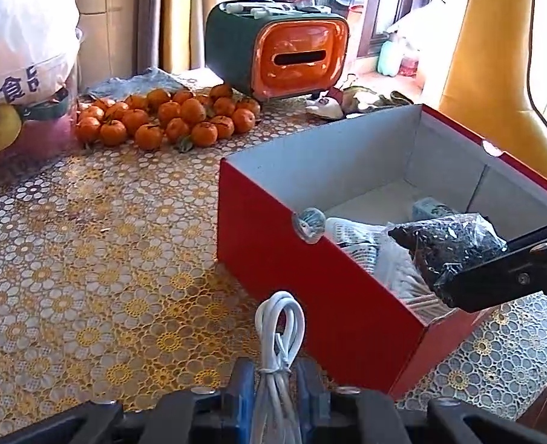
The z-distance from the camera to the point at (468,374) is 0.343 m.
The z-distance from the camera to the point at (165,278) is 0.396 m.
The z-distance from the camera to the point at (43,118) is 0.480 m.
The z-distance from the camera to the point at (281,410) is 0.128 m.
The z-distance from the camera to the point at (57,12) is 0.439 m.
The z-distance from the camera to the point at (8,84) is 0.413 m.
